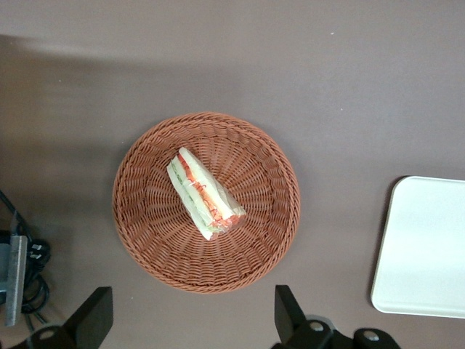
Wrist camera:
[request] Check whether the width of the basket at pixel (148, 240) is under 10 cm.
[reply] no
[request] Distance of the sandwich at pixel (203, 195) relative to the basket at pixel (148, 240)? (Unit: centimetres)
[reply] 16.0
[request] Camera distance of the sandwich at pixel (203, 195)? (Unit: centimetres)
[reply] 38.2
